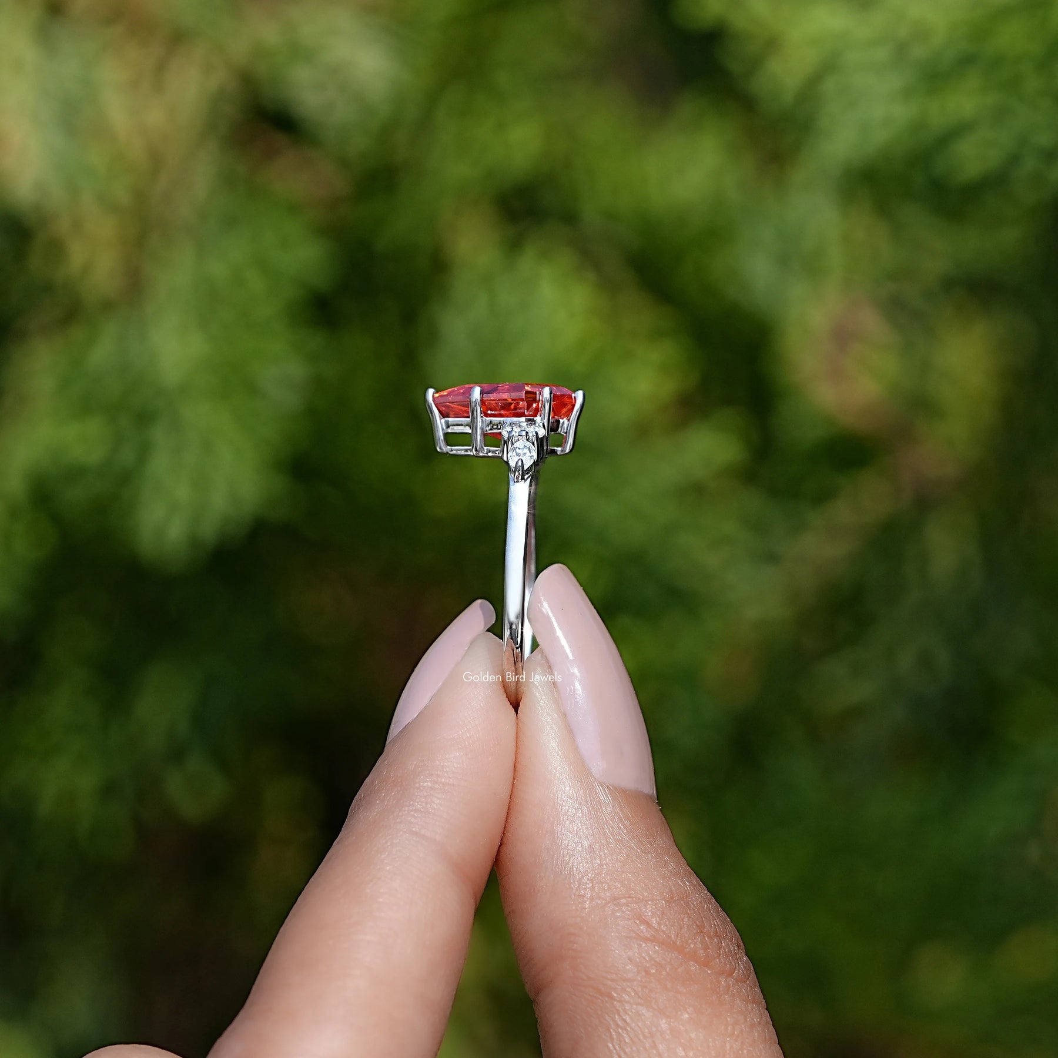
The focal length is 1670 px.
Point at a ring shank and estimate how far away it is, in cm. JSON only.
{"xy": [518, 579], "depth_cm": 12.7}
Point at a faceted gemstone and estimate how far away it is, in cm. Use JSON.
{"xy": [505, 401], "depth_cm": 12.9}
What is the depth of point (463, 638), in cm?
12.8
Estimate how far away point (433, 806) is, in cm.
11.8
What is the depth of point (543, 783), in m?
0.122
